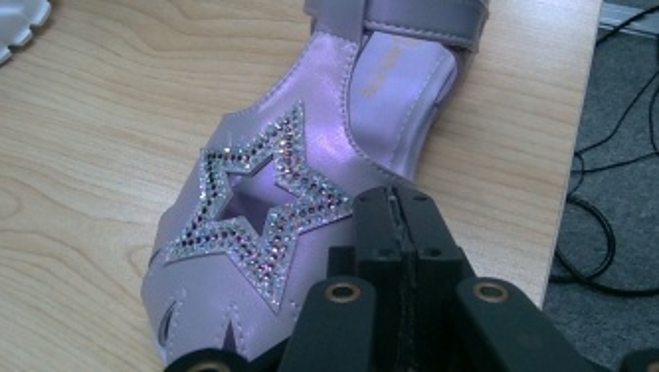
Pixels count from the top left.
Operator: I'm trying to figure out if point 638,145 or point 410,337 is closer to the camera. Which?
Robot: Point 410,337.
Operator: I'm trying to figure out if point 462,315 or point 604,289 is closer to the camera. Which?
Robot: Point 462,315.
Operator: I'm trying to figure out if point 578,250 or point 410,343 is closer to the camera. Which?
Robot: Point 410,343.
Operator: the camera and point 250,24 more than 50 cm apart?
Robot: No.
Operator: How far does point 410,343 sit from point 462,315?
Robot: 1.4 cm.
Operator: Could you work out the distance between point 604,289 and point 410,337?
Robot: 81.5 cm.
